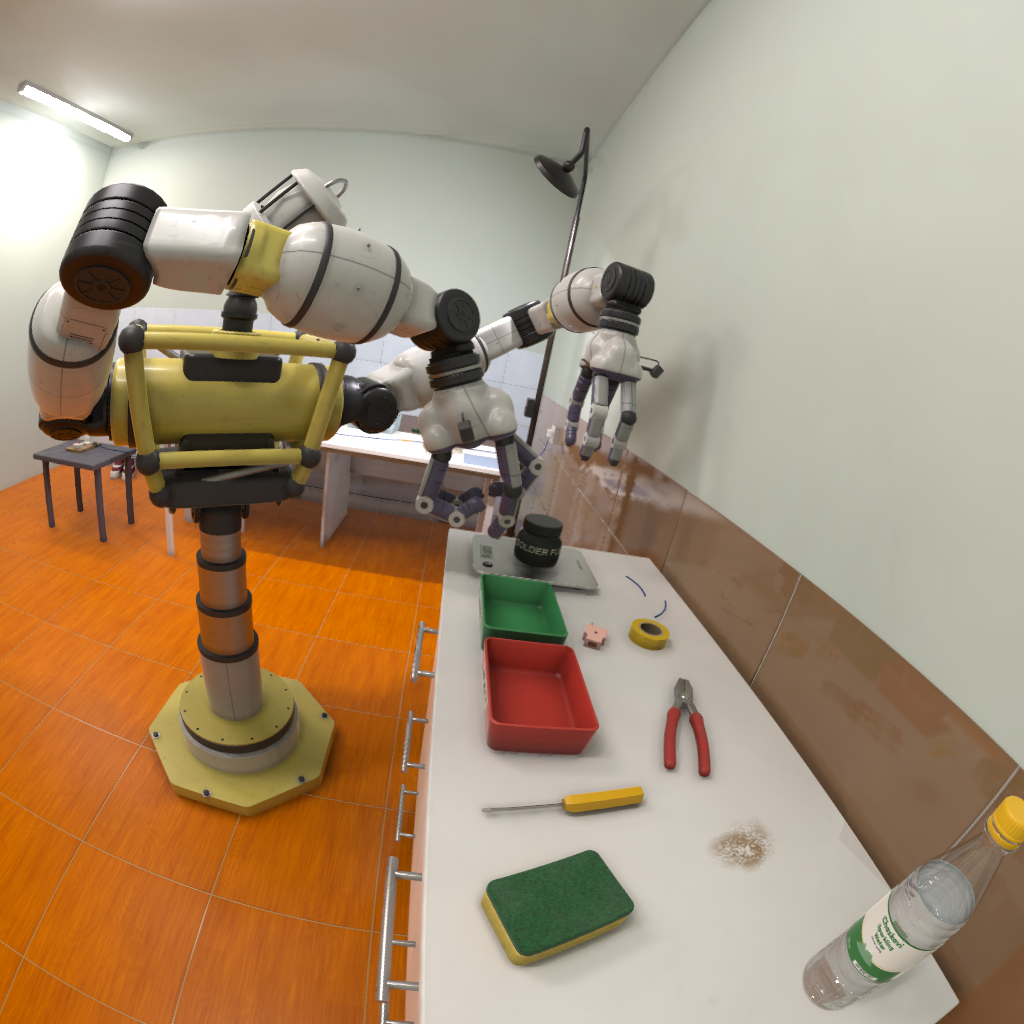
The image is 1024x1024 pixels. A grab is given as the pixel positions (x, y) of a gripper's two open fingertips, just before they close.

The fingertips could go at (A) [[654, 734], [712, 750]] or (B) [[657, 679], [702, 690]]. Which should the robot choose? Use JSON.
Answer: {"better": "A", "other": "off_balance"}

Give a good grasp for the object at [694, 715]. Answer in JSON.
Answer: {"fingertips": [[656, 720], [713, 756]]}

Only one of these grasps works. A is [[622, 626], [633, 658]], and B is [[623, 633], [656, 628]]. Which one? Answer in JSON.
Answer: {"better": "B", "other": "slips"}

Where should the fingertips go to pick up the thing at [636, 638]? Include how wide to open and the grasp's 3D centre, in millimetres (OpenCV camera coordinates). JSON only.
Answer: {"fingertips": [[623, 629], [672, 646]], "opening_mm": 81, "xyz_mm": [208, 193, 704]}

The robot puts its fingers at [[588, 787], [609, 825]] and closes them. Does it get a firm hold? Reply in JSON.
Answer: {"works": true}

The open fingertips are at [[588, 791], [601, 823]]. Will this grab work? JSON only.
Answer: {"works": true}

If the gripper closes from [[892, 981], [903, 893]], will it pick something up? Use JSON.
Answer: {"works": false, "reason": "finger_hits_object"}

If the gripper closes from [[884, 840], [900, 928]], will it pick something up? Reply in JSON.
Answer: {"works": false, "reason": "finger_hits_object"}

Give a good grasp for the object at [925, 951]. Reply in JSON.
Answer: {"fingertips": [[887, 878], [946, 955]]}

